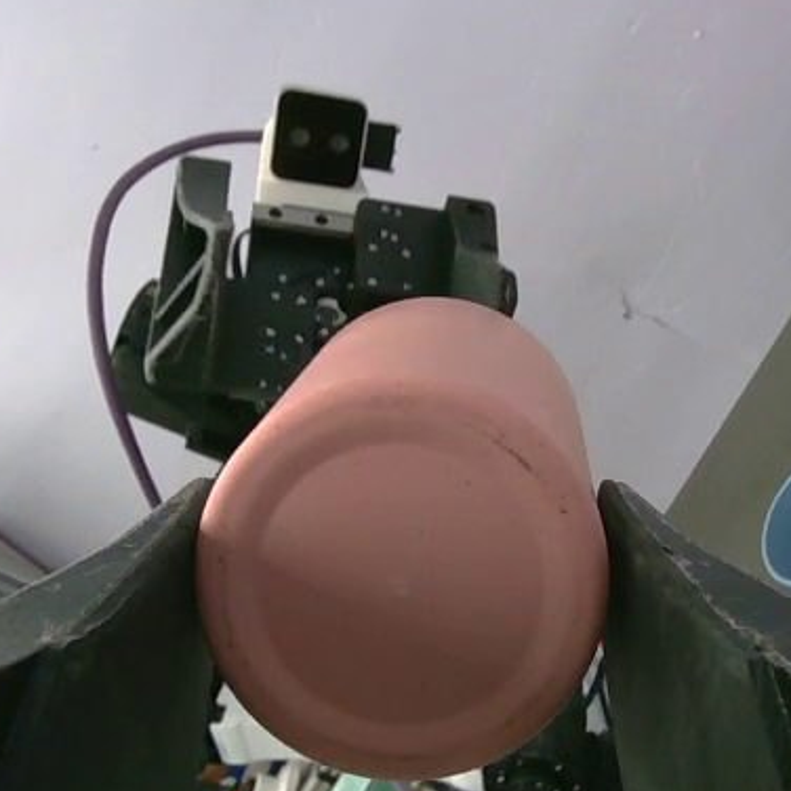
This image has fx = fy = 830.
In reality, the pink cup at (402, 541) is 5.8 cm wide.
